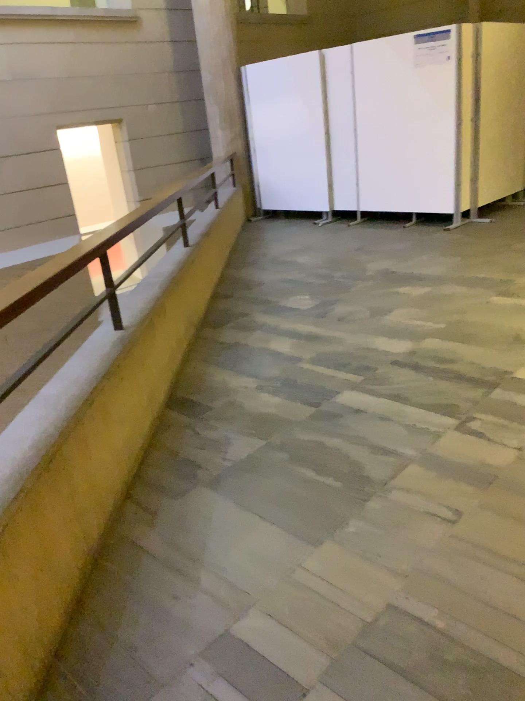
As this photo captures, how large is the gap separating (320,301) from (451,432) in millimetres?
2039

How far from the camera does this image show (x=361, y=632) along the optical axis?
5.29 ft

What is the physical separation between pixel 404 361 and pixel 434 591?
165cm

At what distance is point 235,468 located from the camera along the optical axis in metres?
2.42

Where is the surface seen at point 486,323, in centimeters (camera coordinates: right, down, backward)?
(139, -12, -360)

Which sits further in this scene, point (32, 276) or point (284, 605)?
point (32, 276)

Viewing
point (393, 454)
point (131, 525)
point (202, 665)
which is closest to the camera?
point (202, 665)

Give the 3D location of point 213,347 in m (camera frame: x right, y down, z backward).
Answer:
(-0.31, 0.03, -3.75)

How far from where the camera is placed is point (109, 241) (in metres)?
2.60

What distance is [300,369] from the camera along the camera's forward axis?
3.28 meters

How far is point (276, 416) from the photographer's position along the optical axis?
9.21ft

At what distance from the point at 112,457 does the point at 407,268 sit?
3395mm

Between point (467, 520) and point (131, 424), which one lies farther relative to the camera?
point (131, 424)

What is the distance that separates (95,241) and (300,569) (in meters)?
1.51

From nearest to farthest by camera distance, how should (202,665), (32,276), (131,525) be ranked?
1. (202,665)
2. (32,276)
3. (131,525)

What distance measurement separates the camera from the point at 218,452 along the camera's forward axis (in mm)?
2562

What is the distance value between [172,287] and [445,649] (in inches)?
104

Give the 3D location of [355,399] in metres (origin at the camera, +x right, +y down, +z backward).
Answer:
(0.46, 0.28, -2.87)

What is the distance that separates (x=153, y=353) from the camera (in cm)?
300

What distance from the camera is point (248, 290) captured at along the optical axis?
15.7ft

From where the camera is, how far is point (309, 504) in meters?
2.15

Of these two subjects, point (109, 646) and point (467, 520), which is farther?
point (467, 520)

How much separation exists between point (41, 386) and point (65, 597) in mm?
749
